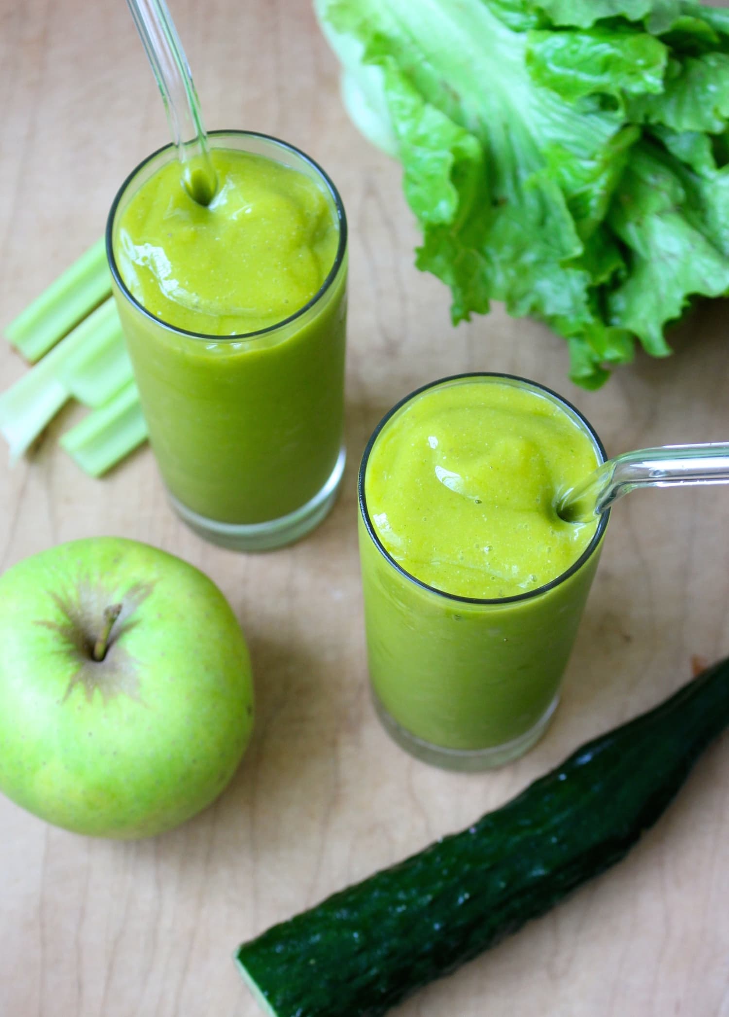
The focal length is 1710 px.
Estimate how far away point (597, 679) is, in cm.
55.5
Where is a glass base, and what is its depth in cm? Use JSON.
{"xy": [459, 754], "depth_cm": 53.3}
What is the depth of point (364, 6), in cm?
57.1
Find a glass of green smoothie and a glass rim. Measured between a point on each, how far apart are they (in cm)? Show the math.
Glass of green smoothie: pixel (238, 336), depth ≈ 47.2 cm
Glass rim: pixel (455, 595), depth ≈ 44.1 cm
Offset across the image ≈ 9.1 cm
Depth offset = 47.2 - 44.1 = 3.1 cm
Straight-line distance = √(offset across the image² + depth offset²) = √(9.1² + 3.1²) = 9.6 cm
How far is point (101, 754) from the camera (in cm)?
48.6
